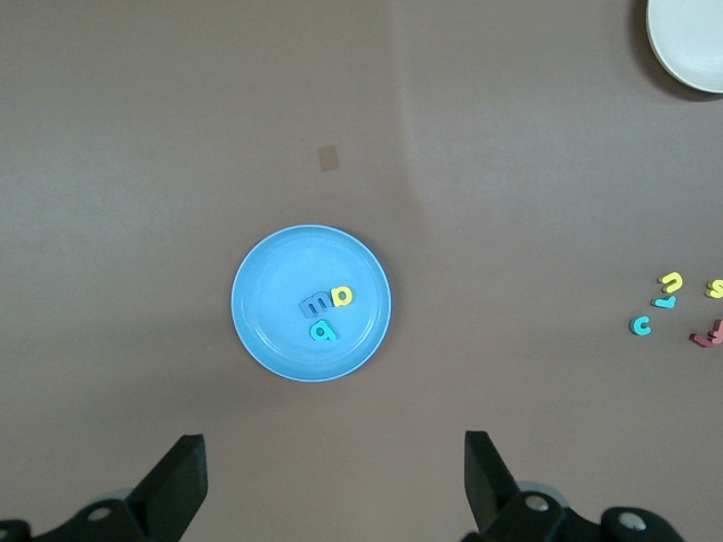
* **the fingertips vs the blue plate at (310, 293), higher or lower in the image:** lower
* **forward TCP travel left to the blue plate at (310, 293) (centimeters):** 40
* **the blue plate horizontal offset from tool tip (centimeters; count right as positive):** -6
